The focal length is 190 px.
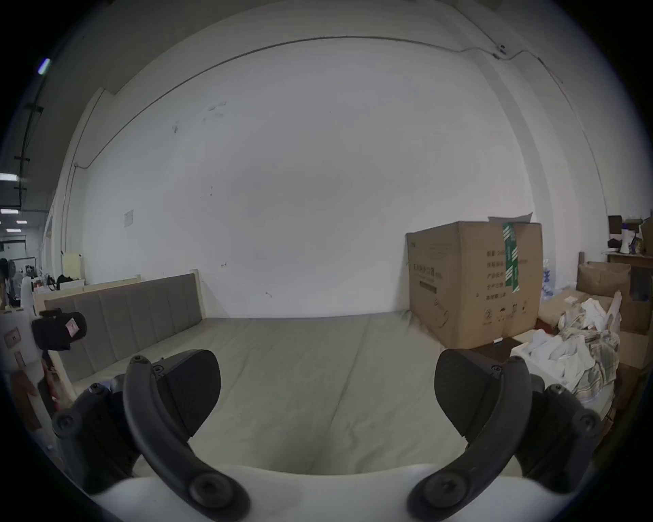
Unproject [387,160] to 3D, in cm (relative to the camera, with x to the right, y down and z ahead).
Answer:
(40.8, -67.2, 113.7)

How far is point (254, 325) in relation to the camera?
1101mm

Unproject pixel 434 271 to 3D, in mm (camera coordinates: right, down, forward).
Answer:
(487, 46, 783)

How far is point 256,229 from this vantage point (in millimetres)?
1235

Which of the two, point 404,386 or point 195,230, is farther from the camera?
point 195,230

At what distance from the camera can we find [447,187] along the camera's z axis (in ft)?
3.628

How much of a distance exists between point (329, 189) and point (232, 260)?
2.706 ft

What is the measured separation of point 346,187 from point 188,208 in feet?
4.095

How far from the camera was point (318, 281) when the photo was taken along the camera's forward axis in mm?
1216

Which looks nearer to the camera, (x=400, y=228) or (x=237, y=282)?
(x=400, y=228)

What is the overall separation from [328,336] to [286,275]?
0.511 metres

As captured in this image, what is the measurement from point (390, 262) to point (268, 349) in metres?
0.863

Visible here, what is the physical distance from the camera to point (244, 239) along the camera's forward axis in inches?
49.03

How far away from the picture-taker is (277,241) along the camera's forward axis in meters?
1.226

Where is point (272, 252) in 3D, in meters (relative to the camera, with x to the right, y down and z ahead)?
(-0.349, -0.059, 1.233)

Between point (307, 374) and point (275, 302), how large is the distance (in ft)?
2.368

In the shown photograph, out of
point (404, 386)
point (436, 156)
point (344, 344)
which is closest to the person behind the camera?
point (404, 386)

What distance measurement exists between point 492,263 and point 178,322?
167.8 cm

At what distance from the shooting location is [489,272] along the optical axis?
0.543 m

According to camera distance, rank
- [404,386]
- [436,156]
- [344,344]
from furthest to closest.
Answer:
[436,156] → [344,344] → [404,386]

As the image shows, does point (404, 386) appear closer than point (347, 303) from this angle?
Yes

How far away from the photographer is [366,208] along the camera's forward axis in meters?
1.168

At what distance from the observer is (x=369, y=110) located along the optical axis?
44.16 inches
